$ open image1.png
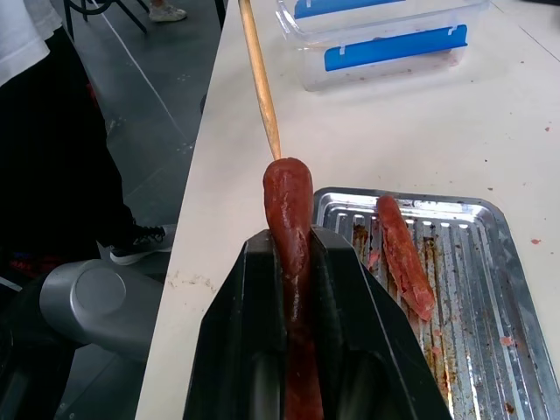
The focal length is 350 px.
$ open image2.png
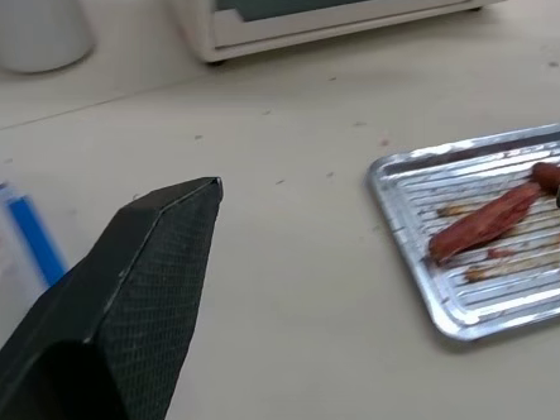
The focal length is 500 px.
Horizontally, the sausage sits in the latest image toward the right.
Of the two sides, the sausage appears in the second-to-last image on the right.
